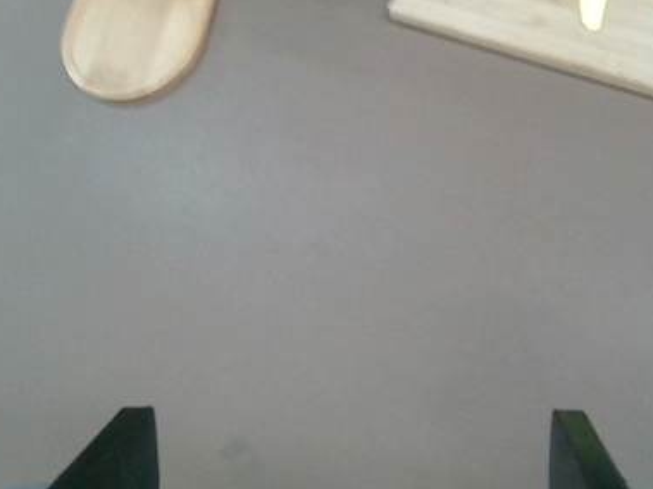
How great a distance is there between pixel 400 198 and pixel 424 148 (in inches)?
1.75

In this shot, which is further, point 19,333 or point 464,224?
point 19,333

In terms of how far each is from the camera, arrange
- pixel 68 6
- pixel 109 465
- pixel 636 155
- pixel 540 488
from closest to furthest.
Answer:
pixel 109 465, pixel 540 488, pixel 636 155, pixel 68 6

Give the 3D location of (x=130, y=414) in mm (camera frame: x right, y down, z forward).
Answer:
(-42, 36, 151)

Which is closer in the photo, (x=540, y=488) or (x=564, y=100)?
(x=540, y=488)

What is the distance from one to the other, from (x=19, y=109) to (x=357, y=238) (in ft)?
1.146

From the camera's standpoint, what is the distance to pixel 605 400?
0.439 meters

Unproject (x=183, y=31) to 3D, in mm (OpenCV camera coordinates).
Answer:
(-126, -189, 595)

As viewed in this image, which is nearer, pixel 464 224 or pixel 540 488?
pixel 540 488

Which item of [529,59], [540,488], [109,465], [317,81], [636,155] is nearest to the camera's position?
[109,465]

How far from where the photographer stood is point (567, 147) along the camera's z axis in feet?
1.593

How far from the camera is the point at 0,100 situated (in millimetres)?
643

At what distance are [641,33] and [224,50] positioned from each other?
34.8cm

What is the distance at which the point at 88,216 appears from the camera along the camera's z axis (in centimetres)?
58.5

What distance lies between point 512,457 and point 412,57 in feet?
1.035

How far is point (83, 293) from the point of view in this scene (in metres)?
0.568

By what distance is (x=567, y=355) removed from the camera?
1.483 ft

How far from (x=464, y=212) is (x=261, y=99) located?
0.659ft

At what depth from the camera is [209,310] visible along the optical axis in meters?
0.534

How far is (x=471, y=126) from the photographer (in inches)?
20.11

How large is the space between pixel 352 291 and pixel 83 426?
0.230 m

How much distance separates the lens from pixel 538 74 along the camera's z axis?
505 mm

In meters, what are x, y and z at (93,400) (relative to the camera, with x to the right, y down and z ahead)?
(-0.177, 0.119, 0.542)
